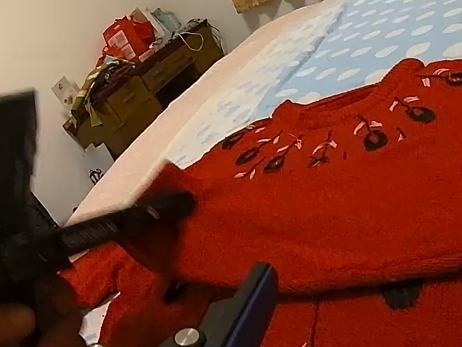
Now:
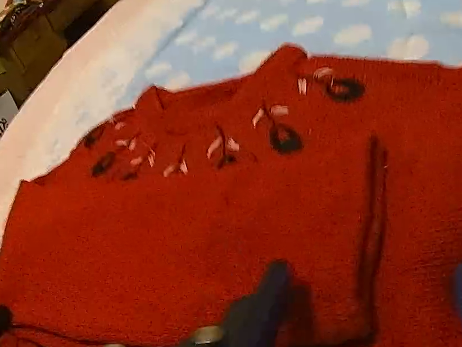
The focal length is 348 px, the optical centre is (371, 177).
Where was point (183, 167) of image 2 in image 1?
[332, 144]
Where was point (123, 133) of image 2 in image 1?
[264, 134]
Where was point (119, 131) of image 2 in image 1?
[260, 133]
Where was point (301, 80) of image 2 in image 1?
[424, 79]
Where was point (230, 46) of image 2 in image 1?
[352, 70]
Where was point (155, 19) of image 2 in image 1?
[268, 65]
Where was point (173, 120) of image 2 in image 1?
[315, 118]
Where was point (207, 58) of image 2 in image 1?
[332, 81]
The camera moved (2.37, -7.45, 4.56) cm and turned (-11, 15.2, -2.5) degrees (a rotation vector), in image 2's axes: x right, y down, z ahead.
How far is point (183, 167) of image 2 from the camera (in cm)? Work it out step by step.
Same point in image 1: (332, 144)
Lens distortion: too large to triangulate
Depth ≈ 20.5 cm
